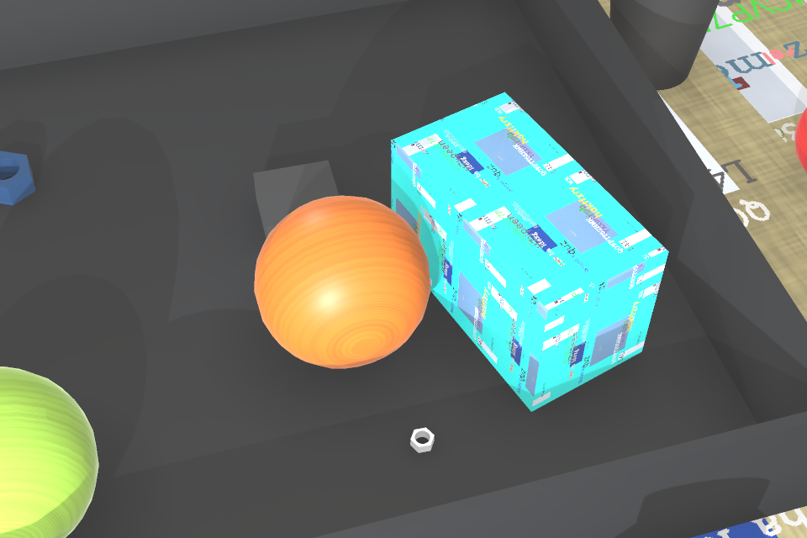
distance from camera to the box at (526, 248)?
52.3 centimeters.
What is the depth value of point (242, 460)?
53.9 centimeters.
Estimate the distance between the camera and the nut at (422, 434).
54.6 centimeters.
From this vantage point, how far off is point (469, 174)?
55.3 centimeters.
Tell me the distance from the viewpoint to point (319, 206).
53.5 centimeters.
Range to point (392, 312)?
52.6 centimeters.
